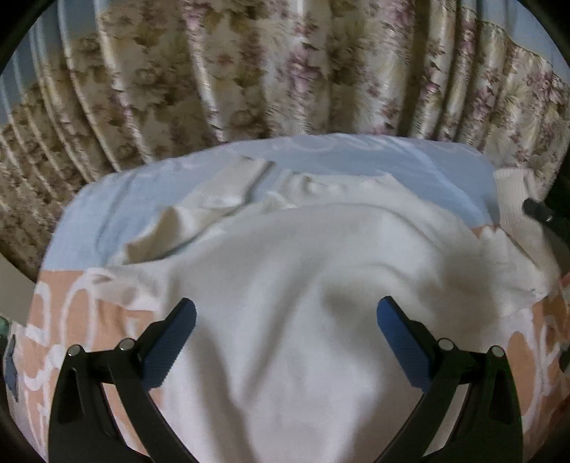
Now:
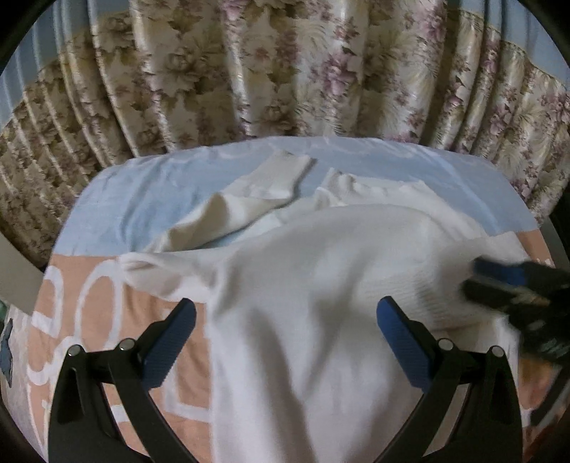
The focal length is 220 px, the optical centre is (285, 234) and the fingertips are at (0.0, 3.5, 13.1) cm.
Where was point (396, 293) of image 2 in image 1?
[349, 295]
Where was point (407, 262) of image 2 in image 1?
[362, 263]
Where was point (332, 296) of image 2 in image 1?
[271, 303]
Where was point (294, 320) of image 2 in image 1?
[231, 328]
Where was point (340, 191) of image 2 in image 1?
[292, 193]
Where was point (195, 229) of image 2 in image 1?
[150, 242]
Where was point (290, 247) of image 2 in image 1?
[226, 256]
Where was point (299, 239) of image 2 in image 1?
[235, 247]
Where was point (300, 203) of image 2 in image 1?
[249, 209]
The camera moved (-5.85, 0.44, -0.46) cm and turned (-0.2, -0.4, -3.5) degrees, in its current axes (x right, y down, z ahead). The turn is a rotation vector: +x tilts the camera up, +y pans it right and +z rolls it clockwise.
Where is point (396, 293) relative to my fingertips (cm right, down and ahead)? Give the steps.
Same point in image 1: (349, 295)
Lens distortion: too large to triangulate
Depth by eye: about 19.1 cm
Right of the camera: about 11.0 cm
Down from the camera: about 5.9 cm
From the fingertips = (right, down, depth) - fingertips = (11.0, 5.9, 19.1) - (0.0, 3.5, 13.1) = (11.0, 2.4, 6.0) cm
If I closed now, would that point be between the fingertips? no
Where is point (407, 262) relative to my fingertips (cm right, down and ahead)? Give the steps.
Same point in image 1: (362, 263)
Lens distortion: too large to triangulate
Depth by eye: about 20.7 cm
Right of the camera: about 13.0 cm
Down from the camera: about 3.0 cm
From the fingertips = (right, down, depth) - fingertips = (13.0, 3.0, 20.7) - (0.0, 3.5, 13.1) = (13.0, -0.5, 7.6) cm
If I closed now, would that point be between the fingertips? no
